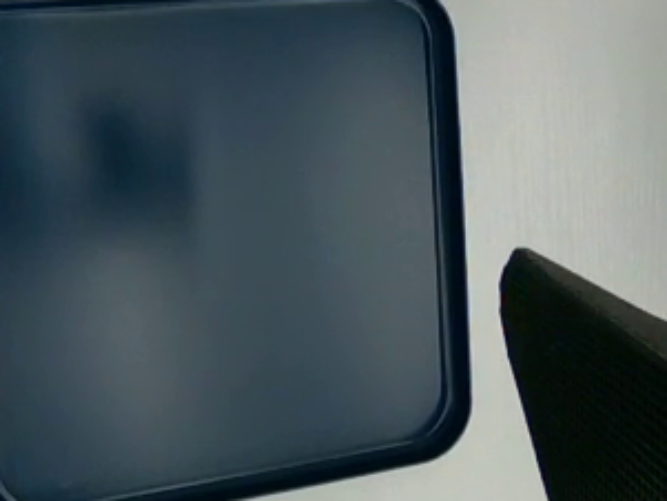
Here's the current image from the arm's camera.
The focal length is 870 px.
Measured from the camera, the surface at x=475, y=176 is 35 cm away.
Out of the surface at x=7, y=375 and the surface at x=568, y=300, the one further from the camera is the surface at x=7, y=375.
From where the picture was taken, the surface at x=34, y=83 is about 28 cm away.
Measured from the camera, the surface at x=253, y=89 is 31 cm away.
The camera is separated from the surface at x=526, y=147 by 35 cm.
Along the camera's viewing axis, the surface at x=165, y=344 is 31 cm out.
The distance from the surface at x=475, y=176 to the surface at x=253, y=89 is 10 cm.
